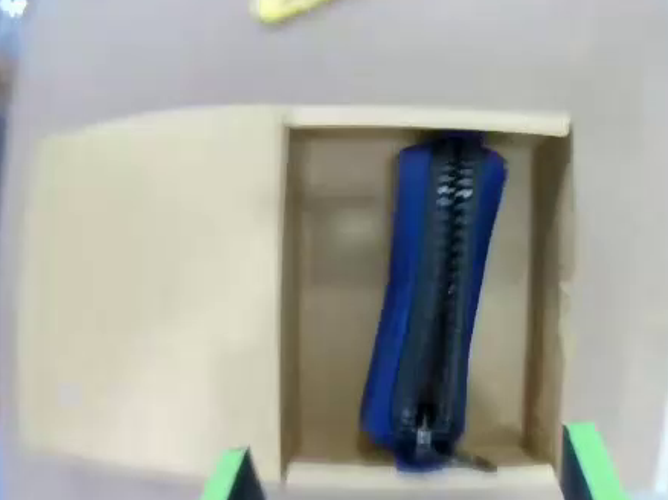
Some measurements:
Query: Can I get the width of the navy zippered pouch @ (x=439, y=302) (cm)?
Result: 5.6 cm
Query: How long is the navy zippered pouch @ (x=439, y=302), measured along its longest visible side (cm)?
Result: 21.2 cm
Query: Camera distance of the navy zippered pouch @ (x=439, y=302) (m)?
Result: 0.322 m
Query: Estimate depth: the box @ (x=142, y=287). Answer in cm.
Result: 32.9 cm
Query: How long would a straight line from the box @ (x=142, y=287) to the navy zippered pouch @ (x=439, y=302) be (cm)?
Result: 18.9 cm
